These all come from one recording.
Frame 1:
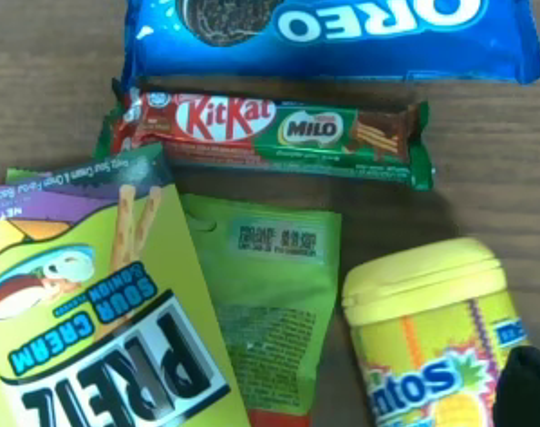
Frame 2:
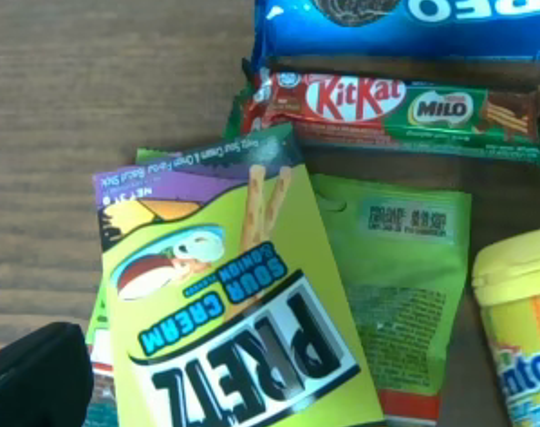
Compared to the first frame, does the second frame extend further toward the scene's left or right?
left
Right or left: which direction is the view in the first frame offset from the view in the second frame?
right
